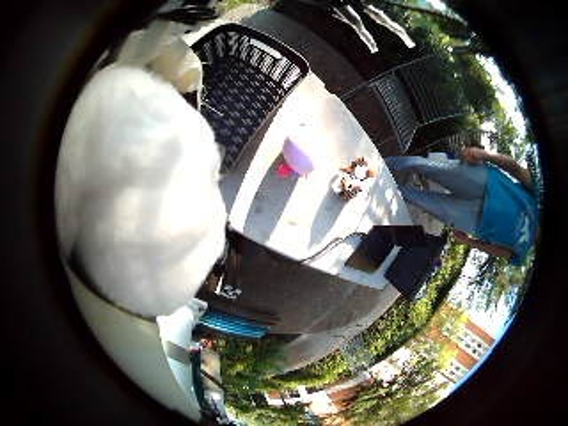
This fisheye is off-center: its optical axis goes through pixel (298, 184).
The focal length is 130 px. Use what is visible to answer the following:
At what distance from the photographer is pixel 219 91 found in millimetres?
280

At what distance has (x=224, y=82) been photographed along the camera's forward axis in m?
0.279

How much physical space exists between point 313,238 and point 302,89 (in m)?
0.545

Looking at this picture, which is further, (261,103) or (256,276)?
(256,276)

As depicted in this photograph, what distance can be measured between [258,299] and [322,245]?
1130 mm

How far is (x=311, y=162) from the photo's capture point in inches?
13.34

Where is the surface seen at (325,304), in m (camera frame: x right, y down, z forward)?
(0.395, 1.442, 1.444)

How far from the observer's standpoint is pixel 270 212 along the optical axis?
432mm

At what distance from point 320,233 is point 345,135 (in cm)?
38.9

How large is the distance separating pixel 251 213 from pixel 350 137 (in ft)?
1.499

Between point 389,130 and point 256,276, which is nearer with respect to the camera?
point 256,276

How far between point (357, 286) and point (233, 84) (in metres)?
2.319

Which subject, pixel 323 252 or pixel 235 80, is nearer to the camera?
pixel 235 80

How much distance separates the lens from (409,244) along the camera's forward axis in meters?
0.565

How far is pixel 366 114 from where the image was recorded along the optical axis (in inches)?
43.07

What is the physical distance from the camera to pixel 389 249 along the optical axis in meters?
0.709

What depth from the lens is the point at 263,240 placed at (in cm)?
45.2

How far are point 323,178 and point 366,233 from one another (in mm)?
380

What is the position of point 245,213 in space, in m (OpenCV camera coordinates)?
(-0.160, 0.057, 0.409)

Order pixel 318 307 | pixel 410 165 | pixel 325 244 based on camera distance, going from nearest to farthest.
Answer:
pixel 325 244 → pixel 410 165 → pixel 318 307

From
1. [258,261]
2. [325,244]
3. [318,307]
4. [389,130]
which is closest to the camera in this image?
[325,244]

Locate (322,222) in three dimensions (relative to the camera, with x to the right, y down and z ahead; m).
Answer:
(0.100, 0.103, 0.504)

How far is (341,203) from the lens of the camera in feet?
1.676
